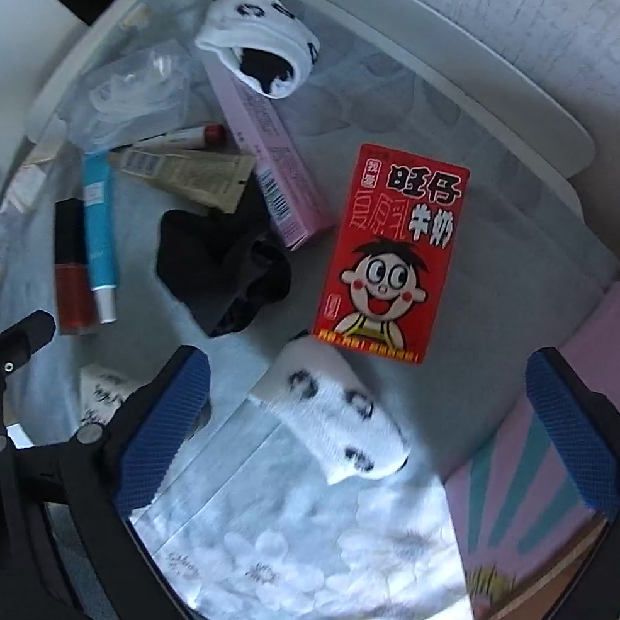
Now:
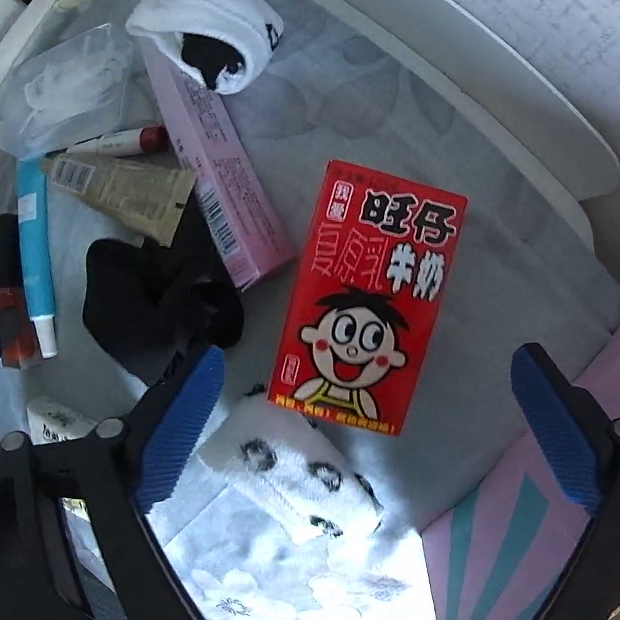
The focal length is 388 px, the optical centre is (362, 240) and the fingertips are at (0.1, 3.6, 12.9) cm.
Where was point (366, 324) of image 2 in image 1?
[394, 266]
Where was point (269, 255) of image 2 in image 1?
[315, 220]
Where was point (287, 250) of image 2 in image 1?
[328, 219]
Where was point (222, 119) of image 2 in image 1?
[274, 118]
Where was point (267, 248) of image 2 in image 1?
[313, 215]
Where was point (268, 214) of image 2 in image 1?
[312, 190]
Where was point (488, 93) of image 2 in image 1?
[485, 93]
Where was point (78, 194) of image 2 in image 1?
[148, 178]
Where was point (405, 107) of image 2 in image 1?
[420, 108]
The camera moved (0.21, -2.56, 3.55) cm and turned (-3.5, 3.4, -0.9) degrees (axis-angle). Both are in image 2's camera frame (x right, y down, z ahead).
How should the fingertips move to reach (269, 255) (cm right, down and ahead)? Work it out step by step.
Match in image 1: (315, 220)
Lens distortion: small
With the camera's turn undone = (315, 220) rotated by (3.5, -3.4, 0.9) degrees = (292, 195)
Parallax in y = 195 - 255 = -60 px
Pixels from centre = 195 - 240 = -45 px
Depth = (focal length · move down - pixels from centre · move ahead) / parallax = (388 · (-2.56) - (-45) · 3.55) / (-60) = (-993.28 - (-159.75)) / (-60) = -833.53 / (-60) = 13.9 cm
Right of the camera = (x - centre x) · depth / focal length = (269 - 362) · 13.9 / 388 = -3.3 cm
Down from the camera = (y - centre y) · depth / focal length = (255 - 240) · 13.9 / 388 = 0.5 cm
From the fingertips = (right, down, depth) - fingertips = (-3.3, 0.5, 13.9) - (0.1, 3.6, 12.9) = (-3.4, -3.1, 1.0) cm
If I closed now, would that point be between the fingertips? no
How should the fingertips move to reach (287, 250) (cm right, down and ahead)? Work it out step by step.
Match in image 1: (328, 219)
Lens distortion: small
With the camera's turn undone = (328, 219) rotated by (3.5, -3.4, 0.9) degrees = (305, 194)
Parallax in y = 194 - 250 = -56 px
Pixels from centre = 194 - 240 = -46 px
Depth = (focal length · move down - pixels from centre · move ahead) / parallax = (388 · (-2.56) - (-46) · 3.55) / (-56) = (-993.28 - (-163.3)) / (-56) = -829.98 / (-56) = 14.8 cm
Right of the camera = (x - centre x) · depth / focal length = (287 - 362) · 14.8 / 388 = -2.9 cm
Down from the camera = (y - centre y) · depth / focal length = (250 - 240) · 14.8 / 388 = 0.4 cm
From the fingertips = (right, down, depth) - fingertips = (-2.9, 0.4, 14.8) - (0.1, 3.6, 12.9) = (-3.0, -3.2, 1.9) cm
If I closed now, would that point be between the fingertips? no
